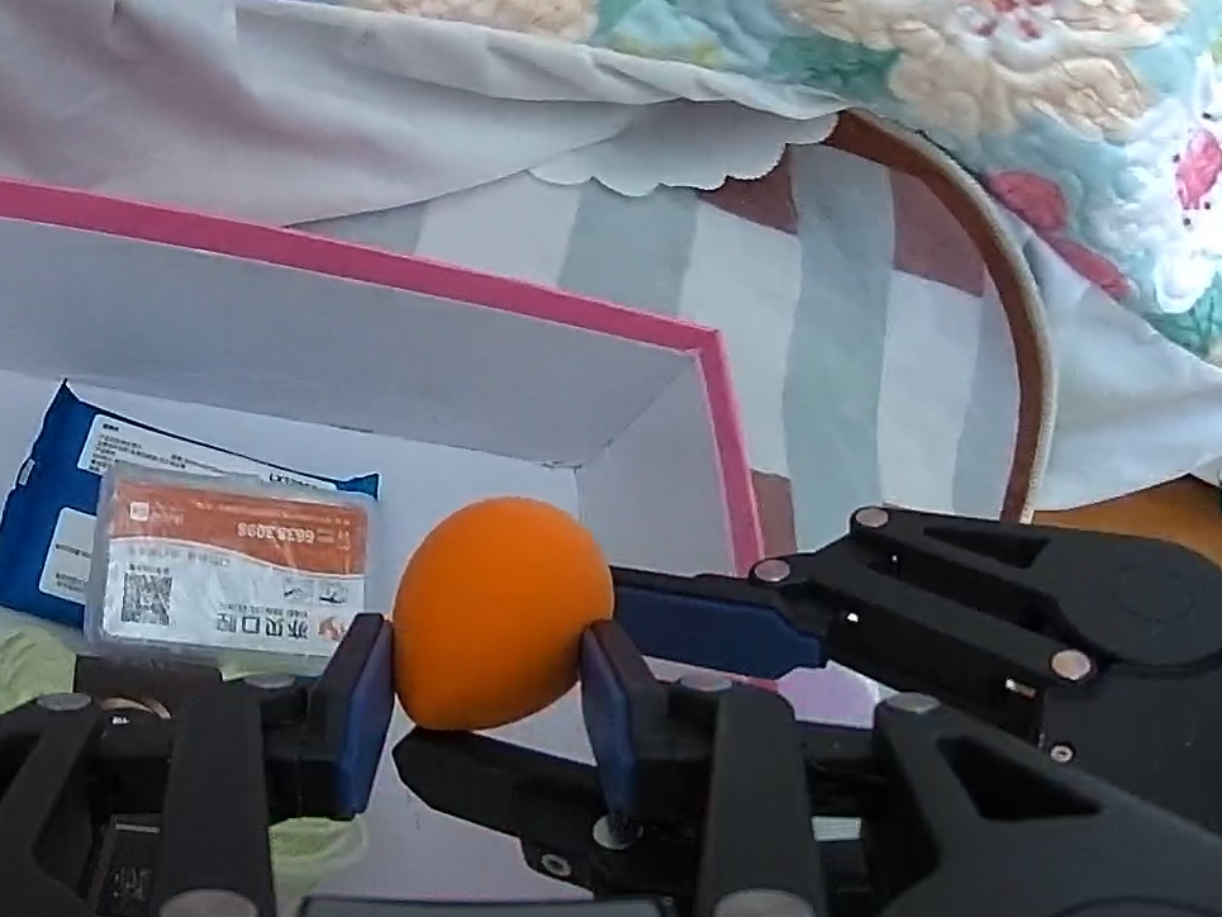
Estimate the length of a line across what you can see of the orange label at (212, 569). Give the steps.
True size: about 8.6 cm
Opposite edges: (91, 556), (367, 586)
Apparent size = sqrt((367 - 91)^2 + (586 - 556)^2) = 278 px
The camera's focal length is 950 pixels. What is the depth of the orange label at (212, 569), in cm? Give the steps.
Depth = focal length * true size / apparent size = 950 * 8.6 / 278 = 29.4 cm
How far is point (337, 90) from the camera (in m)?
0.36
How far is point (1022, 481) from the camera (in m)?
0.48
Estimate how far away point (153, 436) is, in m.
0.32
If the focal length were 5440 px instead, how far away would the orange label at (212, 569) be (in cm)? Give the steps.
Depth = focal length * true size / apparent size = 5440 * 8.6 / 278 = 168.3 cm
